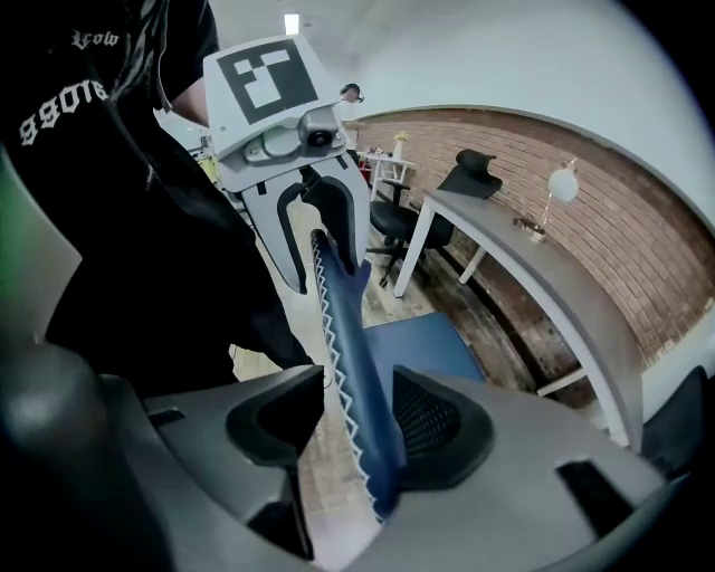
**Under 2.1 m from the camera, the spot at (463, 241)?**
yep

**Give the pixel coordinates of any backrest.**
(351, 359)

